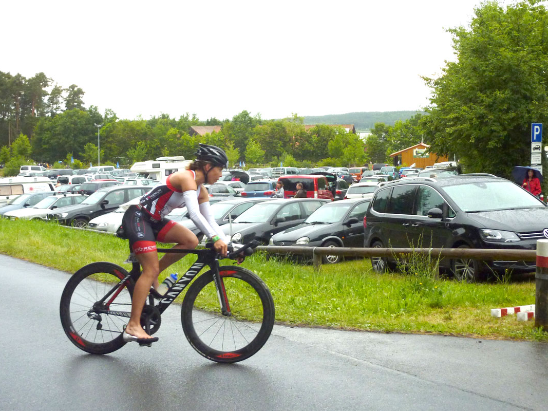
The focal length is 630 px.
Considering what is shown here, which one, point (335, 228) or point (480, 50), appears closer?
point (335, 228)

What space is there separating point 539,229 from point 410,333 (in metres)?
4.02

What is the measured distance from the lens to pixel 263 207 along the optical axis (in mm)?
15908

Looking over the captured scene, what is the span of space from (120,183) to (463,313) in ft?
117

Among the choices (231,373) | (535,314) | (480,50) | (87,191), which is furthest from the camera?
(87,191)

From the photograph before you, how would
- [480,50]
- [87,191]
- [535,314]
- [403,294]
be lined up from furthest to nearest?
1. [87,191]
2. [480,50]
3. [403,294]
4. [535,314]

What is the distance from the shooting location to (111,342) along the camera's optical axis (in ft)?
18.3

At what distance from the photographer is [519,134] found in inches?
1055

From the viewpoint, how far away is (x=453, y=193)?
1038 cm

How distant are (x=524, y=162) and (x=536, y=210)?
18795mm

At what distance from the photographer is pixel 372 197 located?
41.1 ft

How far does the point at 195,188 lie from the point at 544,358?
10.7ft

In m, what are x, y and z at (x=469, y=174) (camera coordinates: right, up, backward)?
(3.55, 0.55, -11.48)

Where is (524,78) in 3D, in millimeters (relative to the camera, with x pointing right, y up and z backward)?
(9999, 5081, -25291)

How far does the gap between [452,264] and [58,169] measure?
211 feet

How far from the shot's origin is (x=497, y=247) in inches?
361

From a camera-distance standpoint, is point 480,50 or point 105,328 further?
point 480,50

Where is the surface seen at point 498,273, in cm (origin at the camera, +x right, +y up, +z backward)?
(331, -100, -934)

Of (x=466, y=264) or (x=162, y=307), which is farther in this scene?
(x=466, y=264)

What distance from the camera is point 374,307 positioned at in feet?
24.0

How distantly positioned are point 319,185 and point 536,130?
44.0ft

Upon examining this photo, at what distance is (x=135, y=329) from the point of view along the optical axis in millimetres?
5240

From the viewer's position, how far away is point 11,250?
14.2 m
